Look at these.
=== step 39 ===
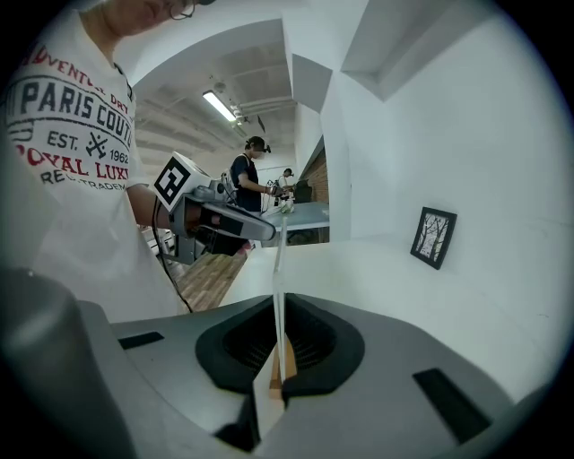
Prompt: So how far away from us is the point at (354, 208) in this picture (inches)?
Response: 19.1 inches

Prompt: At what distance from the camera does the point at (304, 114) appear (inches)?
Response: 59.7 inches

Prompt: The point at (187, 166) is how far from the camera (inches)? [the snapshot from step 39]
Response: 6.0 inches

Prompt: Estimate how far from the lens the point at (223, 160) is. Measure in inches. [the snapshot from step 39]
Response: 145.2 inches

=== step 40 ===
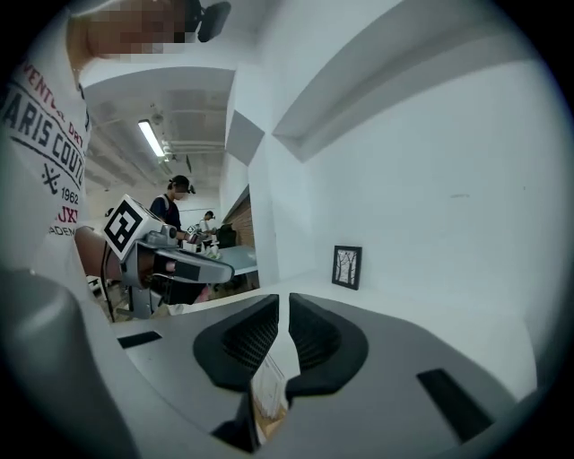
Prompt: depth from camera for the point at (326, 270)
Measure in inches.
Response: 23.5 inches

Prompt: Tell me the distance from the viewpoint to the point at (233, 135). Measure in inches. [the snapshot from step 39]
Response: 140.0 inches

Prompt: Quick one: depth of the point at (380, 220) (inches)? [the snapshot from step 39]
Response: 19.0 inches

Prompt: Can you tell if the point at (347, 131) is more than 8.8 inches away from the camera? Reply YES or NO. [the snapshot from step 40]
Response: YES

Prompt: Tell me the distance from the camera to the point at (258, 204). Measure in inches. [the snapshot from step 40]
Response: 30.2 inches

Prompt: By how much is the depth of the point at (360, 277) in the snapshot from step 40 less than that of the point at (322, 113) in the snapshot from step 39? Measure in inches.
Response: 8.8 inches

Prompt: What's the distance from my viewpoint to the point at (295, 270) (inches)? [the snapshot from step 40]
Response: 24.6 inches

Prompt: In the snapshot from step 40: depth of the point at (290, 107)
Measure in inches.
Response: 17.0 inches

